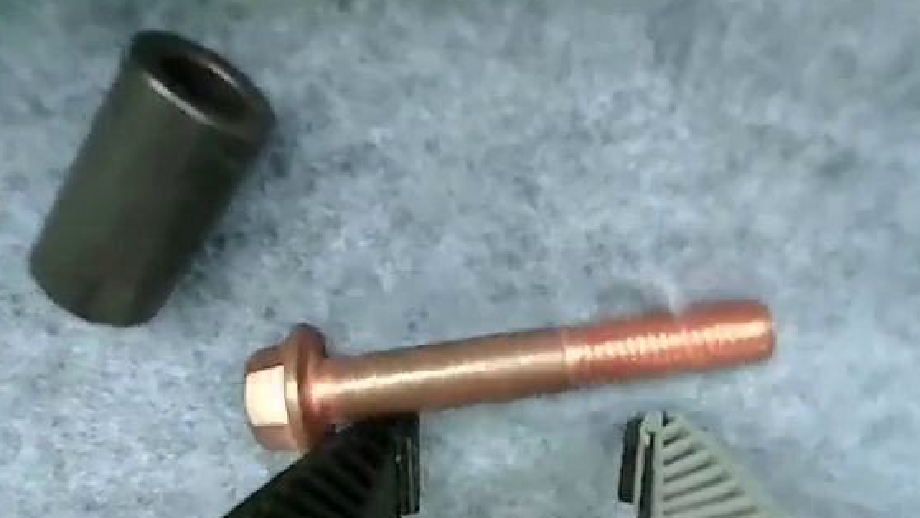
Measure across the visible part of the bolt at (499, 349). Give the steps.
True size ~ 8.3 cm
Edges: (244, 400), (747, 300)
Size in the image = sqrt((747 - 244)**2 + (400 - 300)**2) = 513 px
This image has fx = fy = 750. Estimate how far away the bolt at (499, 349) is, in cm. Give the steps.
Distance from the camera = focal length * true size / size in the image = 750 * 8.3 / 513 = 12.1 cm
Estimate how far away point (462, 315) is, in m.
0.12
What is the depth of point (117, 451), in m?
0.14
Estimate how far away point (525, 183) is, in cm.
11.2
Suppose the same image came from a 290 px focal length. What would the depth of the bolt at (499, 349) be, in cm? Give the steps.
Distance from the camera = focal length * true size / size in the image = 290 * 8.3 / 513 = 4.7 cm
